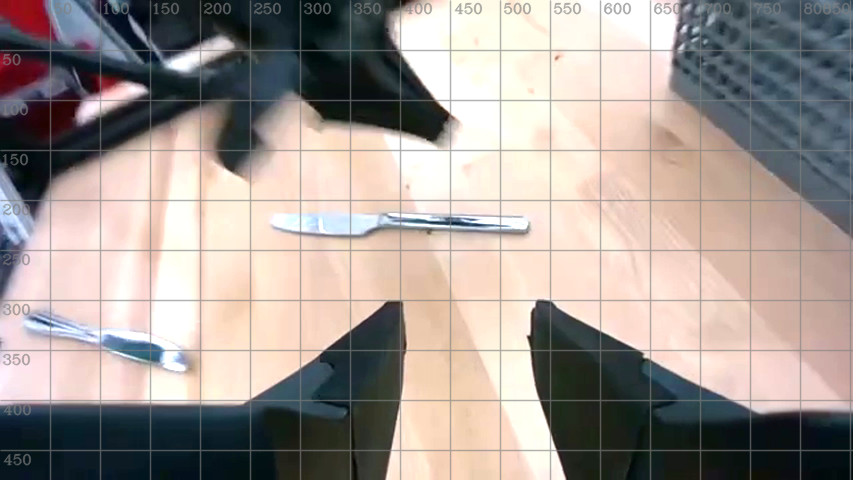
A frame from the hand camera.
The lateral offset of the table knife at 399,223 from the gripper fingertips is 3.4 centimeters to the left.
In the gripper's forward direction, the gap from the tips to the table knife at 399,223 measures 21.4 centimeters.
